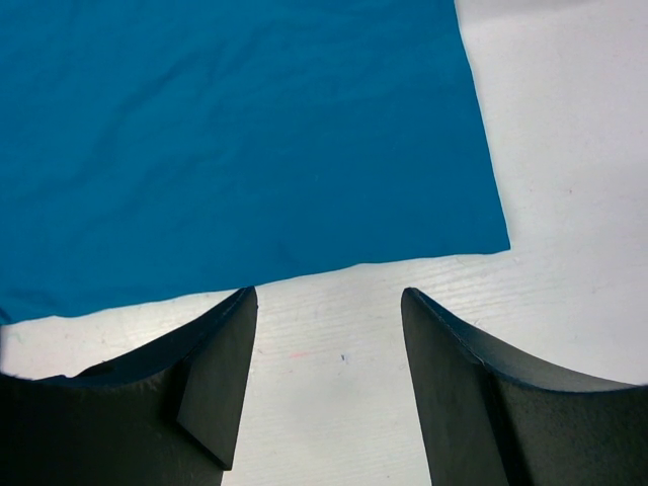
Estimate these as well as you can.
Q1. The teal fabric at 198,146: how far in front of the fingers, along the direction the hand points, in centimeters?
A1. About 15.1 cm, forward only.

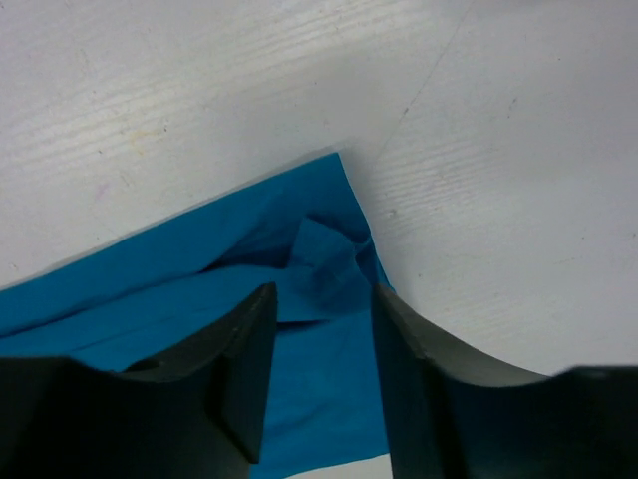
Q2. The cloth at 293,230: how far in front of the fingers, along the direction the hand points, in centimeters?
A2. About 5.2 cm, forward only.

